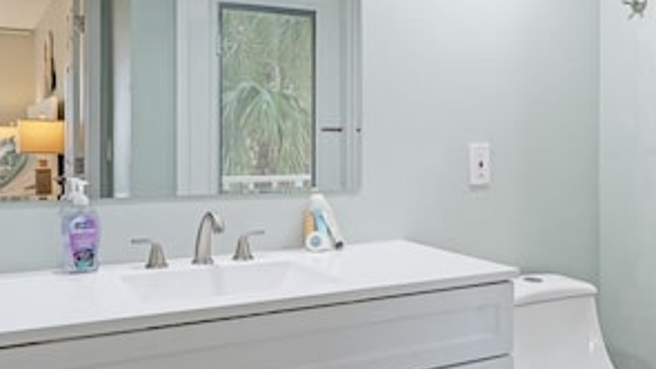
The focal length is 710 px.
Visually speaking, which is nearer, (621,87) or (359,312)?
(359,312)

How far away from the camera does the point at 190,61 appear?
70.7 inches

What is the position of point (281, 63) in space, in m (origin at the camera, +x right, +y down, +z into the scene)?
(-0.12, -0.33, 1.91)

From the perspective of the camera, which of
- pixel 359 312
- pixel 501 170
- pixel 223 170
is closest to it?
pixel 359 312

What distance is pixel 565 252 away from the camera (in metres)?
2.42

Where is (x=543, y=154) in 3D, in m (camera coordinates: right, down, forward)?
(0.72, -0.10, 2.36)

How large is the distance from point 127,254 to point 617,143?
164cm

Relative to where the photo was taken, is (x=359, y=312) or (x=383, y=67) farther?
(x=383, y=67)

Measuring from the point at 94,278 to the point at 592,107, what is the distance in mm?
1741

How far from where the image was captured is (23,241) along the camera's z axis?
1.65 m

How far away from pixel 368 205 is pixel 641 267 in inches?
38.6

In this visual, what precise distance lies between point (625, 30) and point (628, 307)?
0.94m

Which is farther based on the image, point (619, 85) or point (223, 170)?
point (619, 85)

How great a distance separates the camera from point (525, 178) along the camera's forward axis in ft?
7.63

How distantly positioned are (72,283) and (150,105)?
0.47m

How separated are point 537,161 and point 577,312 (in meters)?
0.51

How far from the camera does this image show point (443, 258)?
1.79 m

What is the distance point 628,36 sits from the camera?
2341mm

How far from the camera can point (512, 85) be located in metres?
2.28

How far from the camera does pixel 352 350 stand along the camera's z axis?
1455mm

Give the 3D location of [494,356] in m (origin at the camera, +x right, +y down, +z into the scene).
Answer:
(0.39, 0.40, 1.65)

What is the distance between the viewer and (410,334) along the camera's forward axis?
60.1 inches

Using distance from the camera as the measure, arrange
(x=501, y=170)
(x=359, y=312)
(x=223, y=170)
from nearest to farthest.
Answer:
(x=359, y=312)
(x=223, y=170)
(x=501, y=170)
